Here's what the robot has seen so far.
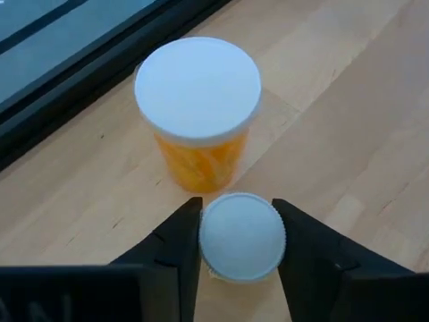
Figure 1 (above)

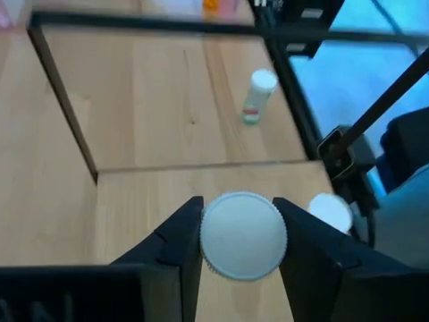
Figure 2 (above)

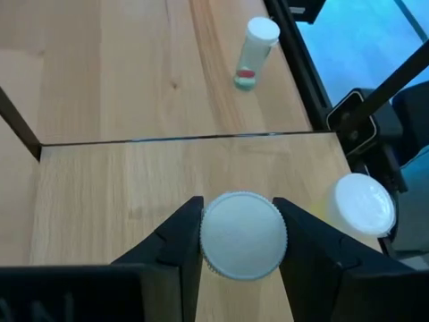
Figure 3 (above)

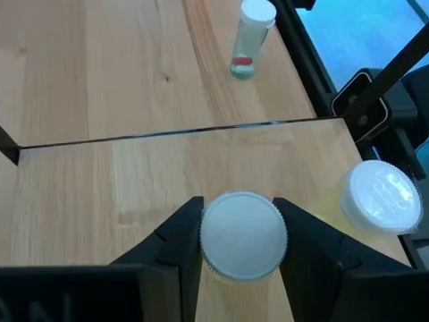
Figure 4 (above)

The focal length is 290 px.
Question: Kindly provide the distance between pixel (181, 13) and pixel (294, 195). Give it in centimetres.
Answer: about 22.8 centimetres

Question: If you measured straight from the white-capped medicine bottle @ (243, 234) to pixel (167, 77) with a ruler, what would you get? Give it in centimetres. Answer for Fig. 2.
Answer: about 31.0 centimetres

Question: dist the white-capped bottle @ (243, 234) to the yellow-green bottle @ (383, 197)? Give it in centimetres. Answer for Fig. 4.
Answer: about 5.2 centimetres

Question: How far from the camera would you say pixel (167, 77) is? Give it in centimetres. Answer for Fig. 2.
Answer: about 36.1 centimetres

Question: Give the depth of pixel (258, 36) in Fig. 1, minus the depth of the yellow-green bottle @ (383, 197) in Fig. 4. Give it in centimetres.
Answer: 10.7 centimetres

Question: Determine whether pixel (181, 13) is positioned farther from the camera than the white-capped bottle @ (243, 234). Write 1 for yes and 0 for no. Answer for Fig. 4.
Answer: 1

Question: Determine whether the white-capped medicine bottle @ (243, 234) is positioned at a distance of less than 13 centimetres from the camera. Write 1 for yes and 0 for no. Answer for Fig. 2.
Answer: 1

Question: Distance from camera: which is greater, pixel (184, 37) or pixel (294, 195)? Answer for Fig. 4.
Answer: pixel (184, 37)

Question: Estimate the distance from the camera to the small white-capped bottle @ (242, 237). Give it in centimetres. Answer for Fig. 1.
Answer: about 8.5 centimetres

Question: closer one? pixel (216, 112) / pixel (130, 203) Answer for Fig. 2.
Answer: pixel (130, 203)

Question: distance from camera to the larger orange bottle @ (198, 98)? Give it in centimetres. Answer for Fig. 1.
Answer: about 10.1 centimetres

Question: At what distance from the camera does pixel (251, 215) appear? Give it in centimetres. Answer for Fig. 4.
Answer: about 8.9 centimetres

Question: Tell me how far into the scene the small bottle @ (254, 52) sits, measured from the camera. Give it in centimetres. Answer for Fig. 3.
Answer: about 24.2 centimetres

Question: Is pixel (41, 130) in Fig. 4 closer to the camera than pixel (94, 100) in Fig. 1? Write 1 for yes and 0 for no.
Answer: 0

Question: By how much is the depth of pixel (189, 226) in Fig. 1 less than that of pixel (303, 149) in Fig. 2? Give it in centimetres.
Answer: 25.9 centimetres

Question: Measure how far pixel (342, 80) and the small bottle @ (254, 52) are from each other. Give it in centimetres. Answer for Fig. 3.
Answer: about 141.7 centimetres

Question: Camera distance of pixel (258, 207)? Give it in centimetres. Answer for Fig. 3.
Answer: about 9.0 centimetres

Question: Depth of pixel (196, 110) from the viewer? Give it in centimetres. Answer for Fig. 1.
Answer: about 9.9 centimetres

